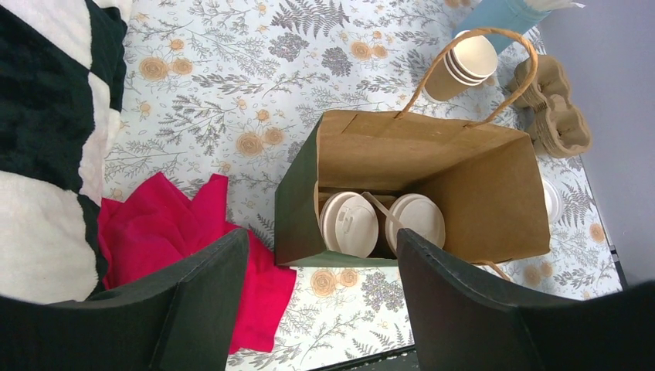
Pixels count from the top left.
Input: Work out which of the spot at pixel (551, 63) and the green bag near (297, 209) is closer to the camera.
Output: the green bag near (297, 209)
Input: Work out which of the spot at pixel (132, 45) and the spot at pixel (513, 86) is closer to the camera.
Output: the spot at pixel (132, 45)
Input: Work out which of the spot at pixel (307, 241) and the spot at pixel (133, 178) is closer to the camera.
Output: the spot at pixel (307, 241)
